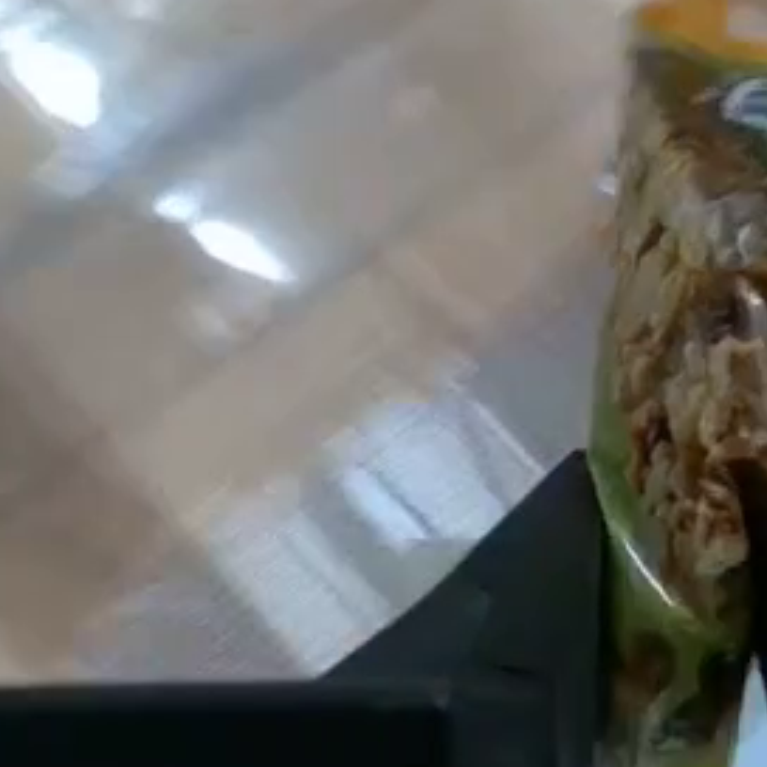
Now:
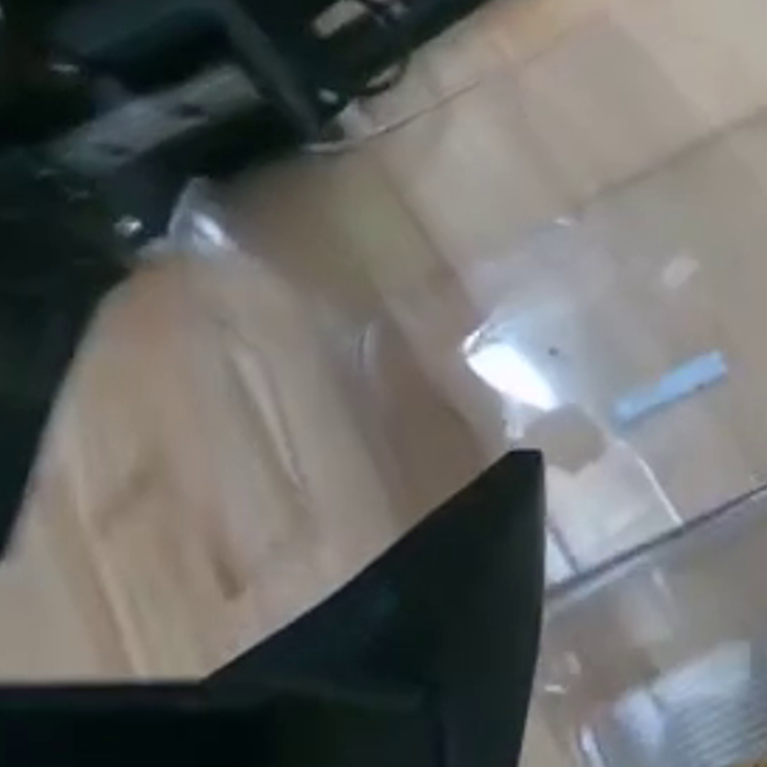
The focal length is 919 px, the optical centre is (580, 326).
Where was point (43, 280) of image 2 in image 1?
moved
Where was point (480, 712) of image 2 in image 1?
on the gripper
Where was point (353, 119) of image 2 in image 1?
out of view
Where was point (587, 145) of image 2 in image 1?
out of view
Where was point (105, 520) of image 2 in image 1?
out of view
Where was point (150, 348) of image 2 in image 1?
out of view
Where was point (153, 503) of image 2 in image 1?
out of view
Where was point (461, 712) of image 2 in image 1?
on the gripper
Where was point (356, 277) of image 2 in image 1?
out of view
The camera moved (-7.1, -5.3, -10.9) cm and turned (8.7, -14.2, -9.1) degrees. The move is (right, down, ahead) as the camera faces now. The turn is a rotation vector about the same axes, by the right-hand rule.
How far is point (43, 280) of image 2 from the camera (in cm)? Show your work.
Match in image 1: it moved, so can't triangulate
Estimated depth ≈ 20.8 cm
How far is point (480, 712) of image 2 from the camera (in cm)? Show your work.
Match in image 1: it moves with the camera, so can't triangulate
Estimated depth ≈ 7.2 cm
